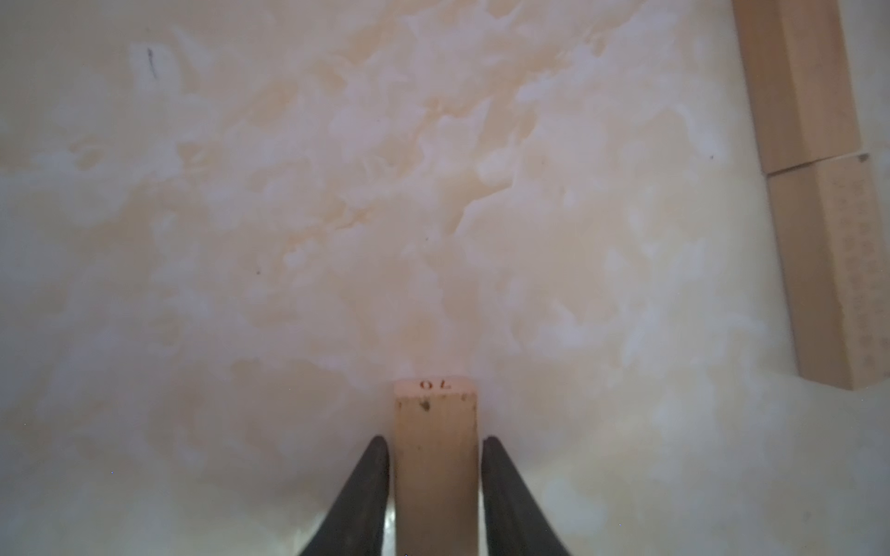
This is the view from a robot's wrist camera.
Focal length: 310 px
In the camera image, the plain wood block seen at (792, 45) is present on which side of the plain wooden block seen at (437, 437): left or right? right
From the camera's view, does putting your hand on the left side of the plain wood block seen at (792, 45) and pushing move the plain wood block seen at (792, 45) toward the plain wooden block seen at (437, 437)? no
